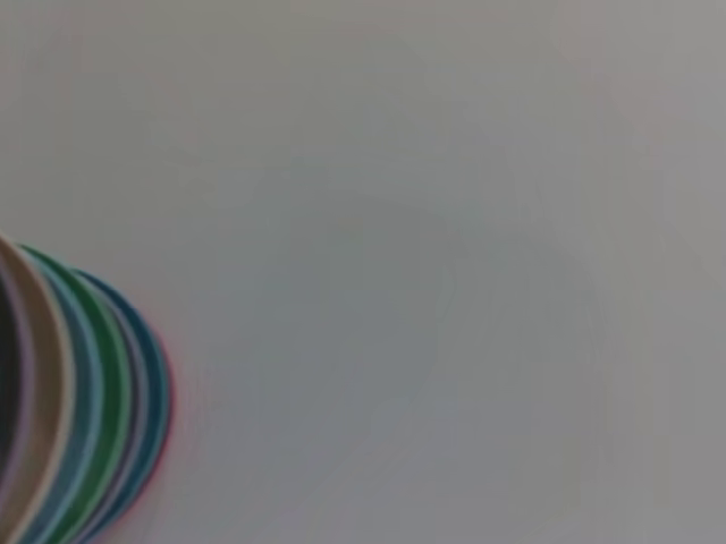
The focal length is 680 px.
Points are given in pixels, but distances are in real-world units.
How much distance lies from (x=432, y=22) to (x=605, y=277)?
21.9cm

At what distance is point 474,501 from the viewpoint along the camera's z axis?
0.439 m

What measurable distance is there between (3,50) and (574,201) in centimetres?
44.5

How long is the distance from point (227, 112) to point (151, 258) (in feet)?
0.398

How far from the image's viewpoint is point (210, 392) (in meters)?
0.475

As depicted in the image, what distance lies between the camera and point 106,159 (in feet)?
1.695

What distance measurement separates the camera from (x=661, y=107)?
1.501 feet

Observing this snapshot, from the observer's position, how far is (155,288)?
49.3 centimetres

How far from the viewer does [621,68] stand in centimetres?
46.8

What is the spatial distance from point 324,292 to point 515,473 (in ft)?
0.565

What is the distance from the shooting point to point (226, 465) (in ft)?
1.523

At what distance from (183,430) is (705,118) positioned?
0.404m

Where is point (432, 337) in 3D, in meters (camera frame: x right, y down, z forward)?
(0.042, 0.043, 0.461)

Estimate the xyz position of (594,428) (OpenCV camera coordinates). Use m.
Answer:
(0.141, 0.098, 0.436)

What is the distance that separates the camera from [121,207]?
50.7cm

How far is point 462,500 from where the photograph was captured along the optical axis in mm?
440

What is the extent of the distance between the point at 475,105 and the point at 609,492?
269mm

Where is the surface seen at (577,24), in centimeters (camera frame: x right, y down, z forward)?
(14.4, -17.3, 48.1)
